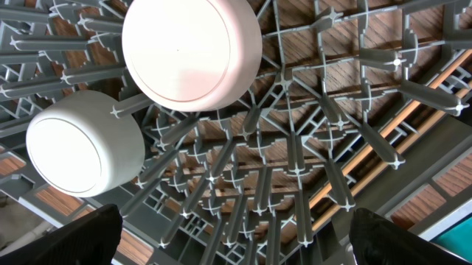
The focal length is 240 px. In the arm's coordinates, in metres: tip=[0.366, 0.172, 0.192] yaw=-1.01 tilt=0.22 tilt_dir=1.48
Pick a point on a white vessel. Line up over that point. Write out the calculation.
White vessel: at (85, 152)
Going straight down, the gripper lands at: (264, 113)
Gap right in the picture ≈ -0.161 m
Gap up in the picture ≈ -0.027 m
Picture right, in the arm's axes = (cos(yaw), sin(yaw)) = (cos(-1.01), sin(-1.01)) = (0.532, -0.847)
Picture up, in the arm's axes = (-sin(yaw), cos(yaw)) = (0.847, 0.532)
Move = gap right * picture right + gap up * picture up = -0.161 * (0.532, -0.847) + (-0.027) * (0.847, 0.532) = (-0.109, 0.122) m
Target = tip + move = (0.366, 0.172) + (-0.109, 0.122) = (0.257, 0.294) m
Length of the move = sqrt((-0.109)^2 + 0.122^2) = 0.164 m
Lined up before the move (within 0.02 m)? 0.164 >= 0.02, so no
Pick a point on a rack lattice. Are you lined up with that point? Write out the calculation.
Rack lattice: at (295, 185)
Going straight down, the gripper lands at: (264, 113)
Gap right in the picture ≈ 0.042 m
Gap up in the picture ≈ -0.090 m
Picture right, in the arm's axes = (cos(yaw), sin(yaw)) = (cos(-1.01), sin(-1.01)) = (0.532, -0.847)
Picture up, in the arm's axes = (-sin(yaw), cos(yaw)) = (0.847, 0.532)
Move = gap right * picture right + gap up * picture up = 0.042 * (0.532, -0.847) + (-0.090) * (0.847, 0.532) = (-0.054, -0.083) m
Target = tip + move = (0.366, 0.172) + (-0.054, -0.083) = (0.312, 0.089) m
Length of the move = sqrt((-0.054)^2 + (-0.083)^2) = 0.099 m
Lined up (within 0.02 m)? 0.099 >= 0.02, so no
